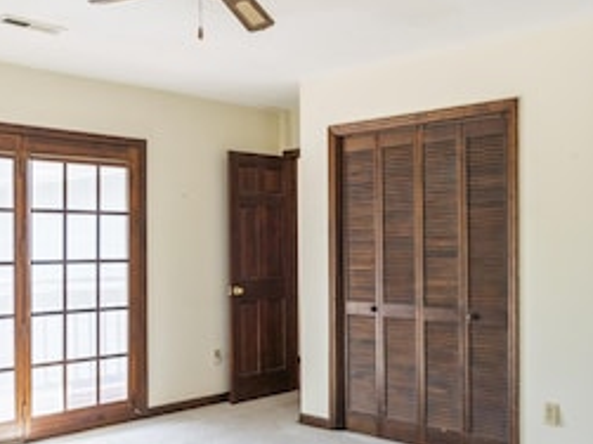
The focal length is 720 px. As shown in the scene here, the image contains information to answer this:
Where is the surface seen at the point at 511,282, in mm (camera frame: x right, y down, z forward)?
(1245, 359, 4234)

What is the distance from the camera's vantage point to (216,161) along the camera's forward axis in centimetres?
609

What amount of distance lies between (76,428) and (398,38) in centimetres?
341

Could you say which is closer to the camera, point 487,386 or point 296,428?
point 487,386

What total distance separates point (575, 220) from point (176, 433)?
2.99 metres

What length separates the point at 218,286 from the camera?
6057mm

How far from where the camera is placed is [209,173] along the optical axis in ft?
19.8

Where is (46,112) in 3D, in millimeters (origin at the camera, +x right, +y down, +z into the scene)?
(-1737, -750, 5027)

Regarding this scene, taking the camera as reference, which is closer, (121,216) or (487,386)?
(487,386)

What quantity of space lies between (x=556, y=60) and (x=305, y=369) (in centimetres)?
270

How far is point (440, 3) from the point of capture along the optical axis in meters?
3.77

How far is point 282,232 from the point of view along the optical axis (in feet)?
21.3

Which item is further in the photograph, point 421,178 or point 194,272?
point 194,272

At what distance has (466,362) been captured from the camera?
4.46 meters

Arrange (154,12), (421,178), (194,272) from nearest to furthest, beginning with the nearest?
(154,12) → (421,178) → (194,272)

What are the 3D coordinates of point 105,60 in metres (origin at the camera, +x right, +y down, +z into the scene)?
(-1.26, -1.05, 4.79)

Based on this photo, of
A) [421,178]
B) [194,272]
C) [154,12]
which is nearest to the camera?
[154,12]

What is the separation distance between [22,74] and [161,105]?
114 cm

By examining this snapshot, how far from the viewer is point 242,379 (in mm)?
6079

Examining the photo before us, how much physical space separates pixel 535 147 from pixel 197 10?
2026mm

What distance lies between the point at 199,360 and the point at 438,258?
2.30 m

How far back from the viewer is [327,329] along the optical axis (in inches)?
205

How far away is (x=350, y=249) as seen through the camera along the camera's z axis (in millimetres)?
5132
